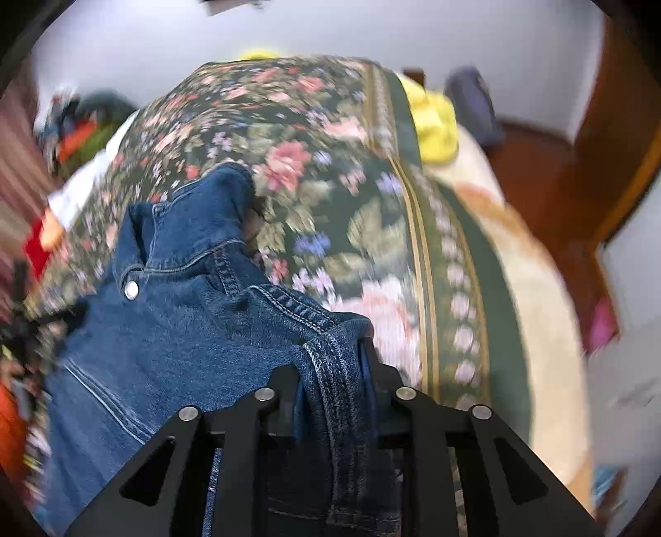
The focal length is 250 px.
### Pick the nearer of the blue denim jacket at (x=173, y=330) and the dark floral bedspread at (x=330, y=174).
The blue denim jacket.

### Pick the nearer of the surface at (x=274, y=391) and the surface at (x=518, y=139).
The surface at (x=274, y=391).

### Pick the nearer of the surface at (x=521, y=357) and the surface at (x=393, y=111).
The surface at (x=521, y=357).

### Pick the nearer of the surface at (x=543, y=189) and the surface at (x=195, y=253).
The surface at (x=195, y=253).

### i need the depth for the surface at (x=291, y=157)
20.5cm.

